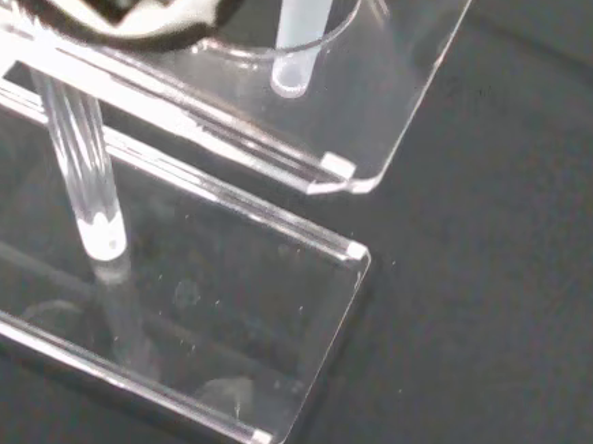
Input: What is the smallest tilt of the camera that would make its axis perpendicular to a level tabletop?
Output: Approx. 28 degrees
